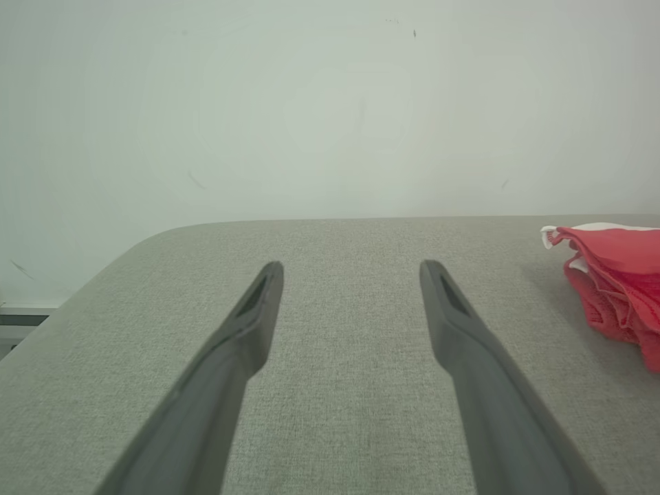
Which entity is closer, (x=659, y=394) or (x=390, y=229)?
(x=659, y=394)

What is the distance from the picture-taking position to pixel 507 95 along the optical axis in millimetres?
563

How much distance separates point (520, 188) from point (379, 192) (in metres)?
0.27

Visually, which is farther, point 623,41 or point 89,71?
point 89,71

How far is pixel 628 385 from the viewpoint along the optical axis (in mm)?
208

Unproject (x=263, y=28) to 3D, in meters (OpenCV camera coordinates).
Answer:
(-0.105, -0.349, 0.548)

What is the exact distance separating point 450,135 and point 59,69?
2.283ft

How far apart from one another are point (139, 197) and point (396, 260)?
1.873 ft

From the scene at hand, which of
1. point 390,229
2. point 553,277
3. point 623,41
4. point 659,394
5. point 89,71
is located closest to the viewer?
point 659,394

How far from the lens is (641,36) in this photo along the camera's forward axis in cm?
50.5

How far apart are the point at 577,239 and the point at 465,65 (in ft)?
1.35

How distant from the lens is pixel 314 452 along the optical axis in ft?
0.64

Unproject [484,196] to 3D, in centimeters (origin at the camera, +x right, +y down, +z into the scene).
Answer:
(30.2, -10.0, 64.2)

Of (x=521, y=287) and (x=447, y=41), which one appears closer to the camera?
(x=521, y=287)

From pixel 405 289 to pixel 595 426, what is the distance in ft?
0.56

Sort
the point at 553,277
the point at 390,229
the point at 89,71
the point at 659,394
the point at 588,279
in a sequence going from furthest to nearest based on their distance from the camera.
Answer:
the point at 89,71 → the point at 390,229 → the point at 553,277 → the point at 588,279 → the point at 659,394

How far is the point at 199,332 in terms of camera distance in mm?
289

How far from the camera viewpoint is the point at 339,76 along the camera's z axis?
1.872ft

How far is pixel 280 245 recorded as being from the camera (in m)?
0.42

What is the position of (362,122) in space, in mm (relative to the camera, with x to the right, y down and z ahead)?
(59, -220, 600)

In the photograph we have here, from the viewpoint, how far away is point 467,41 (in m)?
0.53

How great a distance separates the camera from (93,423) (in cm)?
22.5

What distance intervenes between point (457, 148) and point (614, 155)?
29.9 cm
